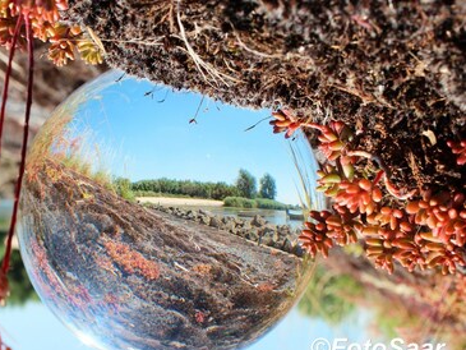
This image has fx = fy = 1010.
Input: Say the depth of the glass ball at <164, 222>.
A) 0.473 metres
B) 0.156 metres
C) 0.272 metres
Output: C) 0.272 metres
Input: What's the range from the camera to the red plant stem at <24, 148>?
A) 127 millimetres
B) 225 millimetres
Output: B) 225 millimetres
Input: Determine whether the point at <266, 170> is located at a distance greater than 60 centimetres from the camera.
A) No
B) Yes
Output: A) No
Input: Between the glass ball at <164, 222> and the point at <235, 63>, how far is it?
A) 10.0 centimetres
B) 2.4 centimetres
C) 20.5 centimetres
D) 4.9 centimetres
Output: D) 4.9 centimetres
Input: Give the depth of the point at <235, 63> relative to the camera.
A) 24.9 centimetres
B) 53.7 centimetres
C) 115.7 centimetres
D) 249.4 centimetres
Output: A) 24.9 centimetres
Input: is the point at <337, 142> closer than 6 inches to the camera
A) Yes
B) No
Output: B) No
